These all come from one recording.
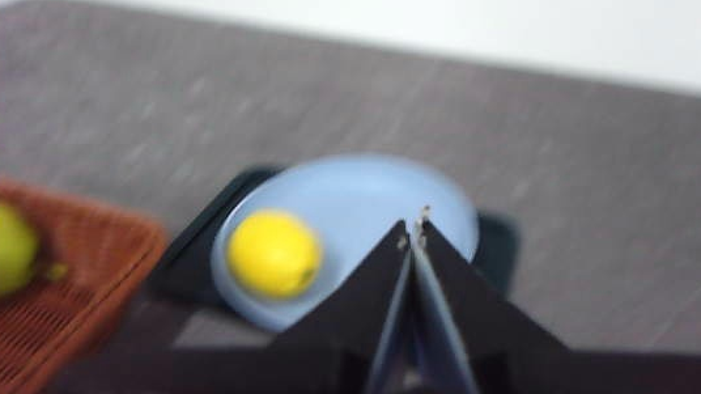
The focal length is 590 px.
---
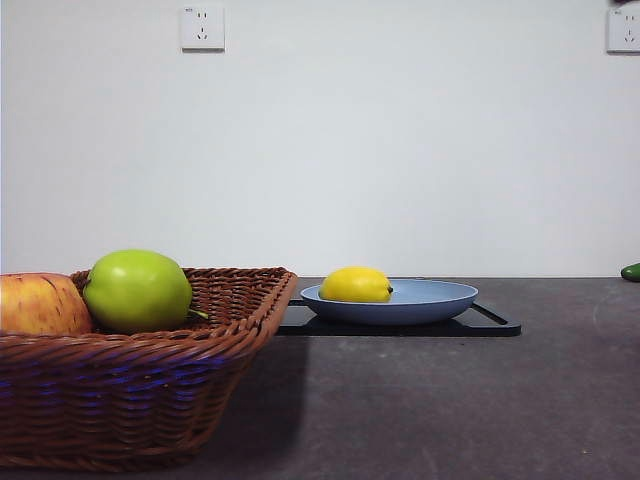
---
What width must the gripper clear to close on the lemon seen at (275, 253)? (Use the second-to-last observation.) 6.8 centimetres
